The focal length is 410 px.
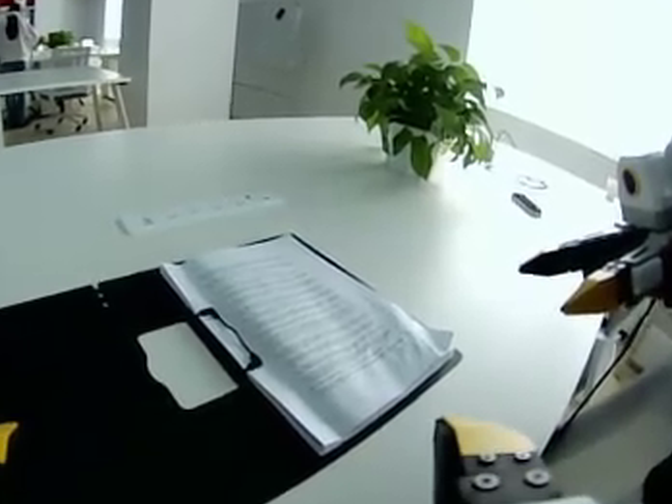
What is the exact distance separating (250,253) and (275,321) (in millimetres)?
143

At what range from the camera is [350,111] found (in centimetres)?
304.6

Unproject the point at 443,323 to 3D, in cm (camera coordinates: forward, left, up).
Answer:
(50.4, -14.0, -8.9)

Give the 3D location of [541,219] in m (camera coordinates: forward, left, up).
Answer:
(0.981, -0.553, 0.080)

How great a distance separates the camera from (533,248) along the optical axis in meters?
0.795

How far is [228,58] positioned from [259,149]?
233.7 cm

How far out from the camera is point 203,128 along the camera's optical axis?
1.114m

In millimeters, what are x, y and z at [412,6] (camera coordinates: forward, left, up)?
(2481, -640, 1687)

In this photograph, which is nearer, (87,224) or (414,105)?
(87,224)

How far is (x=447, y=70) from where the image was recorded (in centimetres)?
90.4

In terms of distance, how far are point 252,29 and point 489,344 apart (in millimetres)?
3642

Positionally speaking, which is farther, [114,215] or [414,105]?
[414,105]

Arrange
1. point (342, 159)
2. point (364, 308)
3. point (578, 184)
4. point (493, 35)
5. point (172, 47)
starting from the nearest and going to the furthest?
point (364, 308), point (342, 159), point (578, 184), point (493, 35), point (172, 47)

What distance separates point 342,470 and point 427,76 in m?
0.876

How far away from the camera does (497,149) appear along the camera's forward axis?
175.0cm

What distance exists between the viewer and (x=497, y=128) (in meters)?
2.404

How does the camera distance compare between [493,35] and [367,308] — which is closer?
[367,308]

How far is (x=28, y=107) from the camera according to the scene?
3.266 meters

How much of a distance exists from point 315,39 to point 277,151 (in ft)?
8.216

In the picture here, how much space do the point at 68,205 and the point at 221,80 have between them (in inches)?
106.79

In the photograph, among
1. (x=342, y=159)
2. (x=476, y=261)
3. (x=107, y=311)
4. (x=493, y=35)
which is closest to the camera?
(x=107, y=311)

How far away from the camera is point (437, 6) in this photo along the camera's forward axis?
2.384 m

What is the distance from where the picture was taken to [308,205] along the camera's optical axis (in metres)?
0.738
